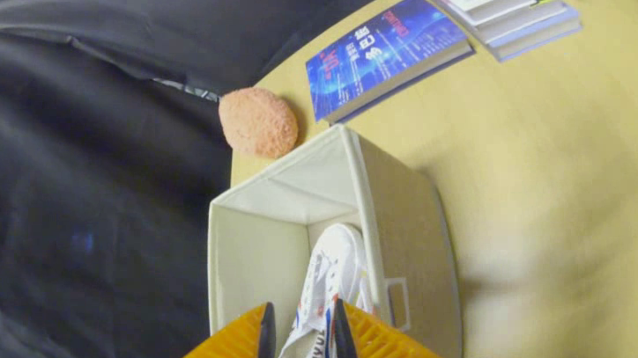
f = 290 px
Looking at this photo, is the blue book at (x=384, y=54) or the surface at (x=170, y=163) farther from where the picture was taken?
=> surface at (x=170, y=163)
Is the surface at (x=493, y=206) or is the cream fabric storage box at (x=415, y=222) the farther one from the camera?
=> surface at (x=493, y=206)
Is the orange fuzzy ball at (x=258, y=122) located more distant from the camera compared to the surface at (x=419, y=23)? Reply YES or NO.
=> YES.
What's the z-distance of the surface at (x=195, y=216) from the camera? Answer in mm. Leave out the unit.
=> 670
